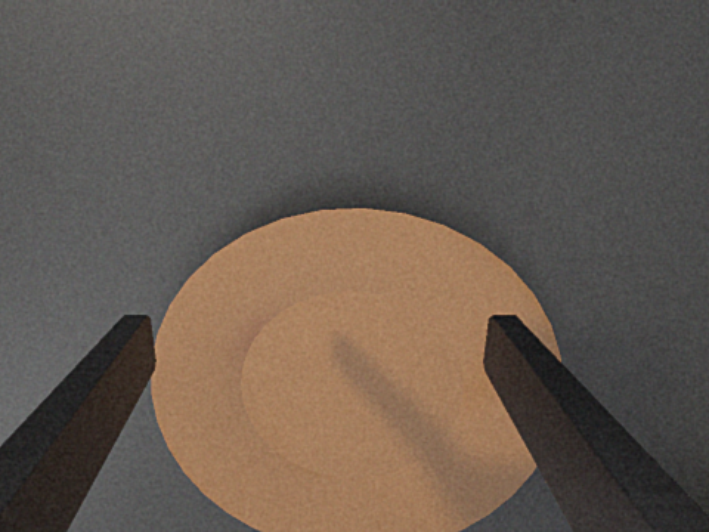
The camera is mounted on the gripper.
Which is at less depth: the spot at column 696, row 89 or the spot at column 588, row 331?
The spot at column 696, row 89.

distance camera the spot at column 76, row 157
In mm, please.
Around 193 millimetres.

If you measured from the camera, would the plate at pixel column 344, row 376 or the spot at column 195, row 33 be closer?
The spot at column 195, row 33.

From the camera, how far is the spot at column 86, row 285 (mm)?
Around 214 millimetres.

